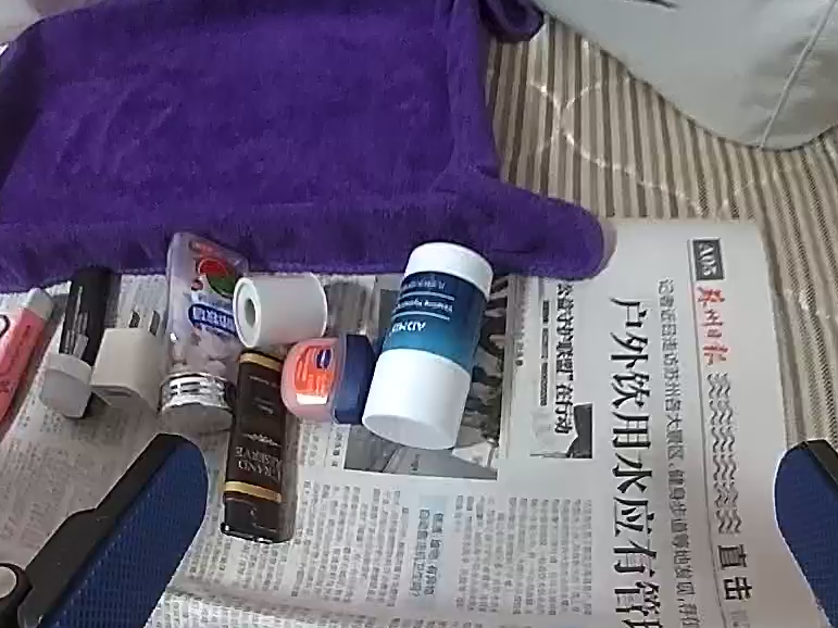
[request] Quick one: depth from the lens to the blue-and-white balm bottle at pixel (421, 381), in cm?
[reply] 24cm
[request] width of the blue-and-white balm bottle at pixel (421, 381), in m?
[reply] 0.03m
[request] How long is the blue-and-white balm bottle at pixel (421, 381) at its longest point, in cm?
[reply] 8cm
